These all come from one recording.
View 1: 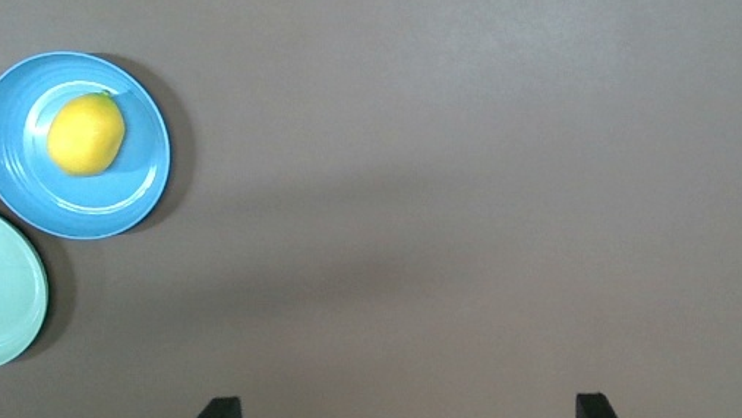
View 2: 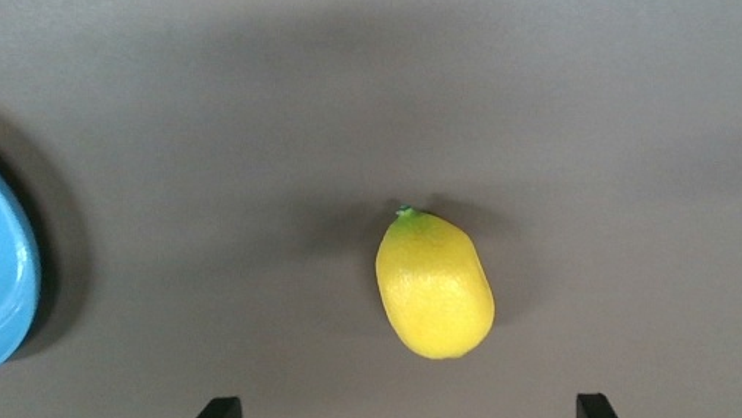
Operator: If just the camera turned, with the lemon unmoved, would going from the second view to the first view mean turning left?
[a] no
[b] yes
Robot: [a]
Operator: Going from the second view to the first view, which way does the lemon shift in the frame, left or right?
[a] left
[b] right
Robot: [a]
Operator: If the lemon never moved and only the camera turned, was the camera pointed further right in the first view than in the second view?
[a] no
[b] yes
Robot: [b]
